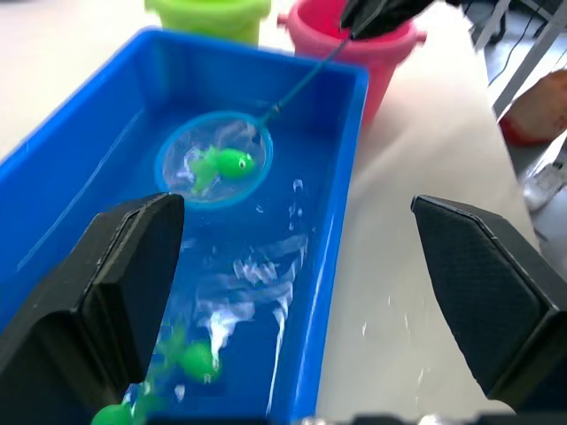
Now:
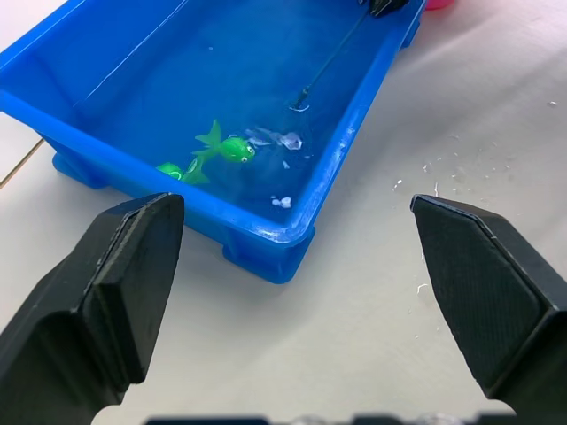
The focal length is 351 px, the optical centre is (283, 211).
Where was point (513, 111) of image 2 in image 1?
[388, 204]
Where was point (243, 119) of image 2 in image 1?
hidden
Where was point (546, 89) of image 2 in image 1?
[410, 181]
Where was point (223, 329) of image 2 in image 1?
out of view
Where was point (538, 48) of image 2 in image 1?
[395, 147]
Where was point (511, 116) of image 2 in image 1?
[388, 209]
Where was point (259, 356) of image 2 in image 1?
out of view
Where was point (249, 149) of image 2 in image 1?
hidden
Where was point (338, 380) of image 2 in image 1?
out of view
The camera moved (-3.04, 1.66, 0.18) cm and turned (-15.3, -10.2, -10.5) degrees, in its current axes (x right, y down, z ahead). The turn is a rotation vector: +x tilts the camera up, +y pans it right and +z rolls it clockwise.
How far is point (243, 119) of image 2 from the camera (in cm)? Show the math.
Match in image 1: hidden, so can't triangulate
Depth ~ 24.1 cm
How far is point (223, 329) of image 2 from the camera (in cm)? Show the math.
Match in image 1: out of view, so can't triangulate
Depth ~ 19.1 cm
